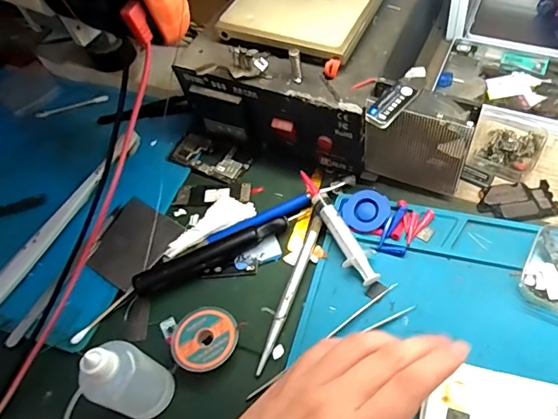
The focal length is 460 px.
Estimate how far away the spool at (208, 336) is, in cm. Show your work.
Edges: (169, 340), (238, 340)
True size across the view ≈ 4.9 cm
Size in pixels = 238 - 169 = 69 px
Distance = focal length × true size / size in pixels = 460 × 4.9 / 69 = 32.7 cm
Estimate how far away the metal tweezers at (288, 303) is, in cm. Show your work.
Edges: (319, 216), (257, 377)
True size across the view ≈ 13.0 cm
Size in pixels = √((319 - 257)² + (377 - 216)²) = 173 px
Distance = focal length × true size / size in pixels = 460 × 13.0 / 173 = 34.6 cm
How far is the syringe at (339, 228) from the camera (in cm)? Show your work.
Edges: (300, 173), (371, 285)
True size across the view ≈ 10.6 cm
Size in pixels = √((371 - 300)² + (285 - 173)²) = 133 px
Distance = focal length × true size / size in pixels = 460 × 10.6 / 133 = 36.7 cm
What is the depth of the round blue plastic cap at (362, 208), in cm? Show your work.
Edges: (338, 210), (391, 210)
True size across the view ≈ 4.3 cm
Size in pixels = 391 - 338 = 53 px
Distance = focal length × true size / size in pixels = 460 × 4.3 / 53 = 37.3 cm
